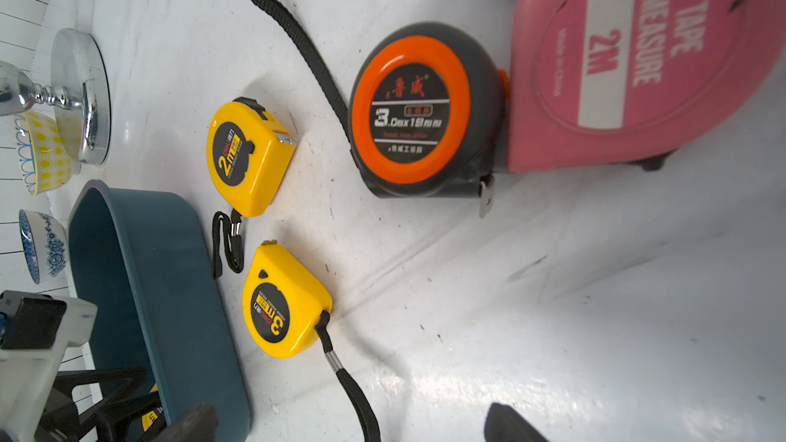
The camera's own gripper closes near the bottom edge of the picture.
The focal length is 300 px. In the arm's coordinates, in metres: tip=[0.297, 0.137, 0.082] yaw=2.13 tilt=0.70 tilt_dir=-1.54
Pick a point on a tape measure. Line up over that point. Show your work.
Tape measure: at (427, 97)
Where the gripper would land: (435, 343)
Offset right in the picture ≈ 0.008 m, after correcting for the viewing angle (in raw pixels, the point is left of the landing spot)
Offset up in the picture ≈ 0.096 m
Picture right, in the arm's axes = (cos(yaw), sin(yaw)) = (cos(2.13), sin(2.13)) = (-0.531, 0.848)
Picture up, in the arm's axes = (-sin(yaw), cos(yaw)) = (-0.848, -0.531)
Move = offset right * picture right + offset up * picture up = 0.008 * (-0.531, 0.848) + 0.096 * (-0.848, -0.531) = (-0.086, -0.044) m
Target = tip + move = (0.297, 0.137) + (-0.086, -0.044) = (0.211, 0.093) m
Length of the move = sqrt((-0.086)^2 + (-0.044)^2) = 0.097 m
Lined up to begin with (within 0.02 m)? 0.097 >= 0.02, so no
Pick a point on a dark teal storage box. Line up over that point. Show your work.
Dark teal storage box: at (141, 268)
Where the gripper would land: (435, 343)
Offset right in the picture ≈ -0.190 m
Offset up in the picture ≈ 0.021 m
Picture right, in the arm's axes = (cos(yaw), sin(yaw)) = (cos(2.13), sin(2.13)) = (-0.531, 0.848)
Picture up, in the arm's axes = (-sin(yaw), cos(yaw)) = (-0.848, -0.531)
Move = offset right * picture right + offset up * picture up = -0.190 * (-0.531, 0.848) + 0.021 * (-0.848, -0.531) = (0.083, -0.172) m
Target = tip + move = (0.297, 0.137) + (0.083, -0.172) = (0.380, -0.035) m
Length of the move = sqrt(0.083^2 + (-0.172)^2) = 0.191 m
Lined up to begin with (within 0.02 m)? 0.191 >= 0.02, so no
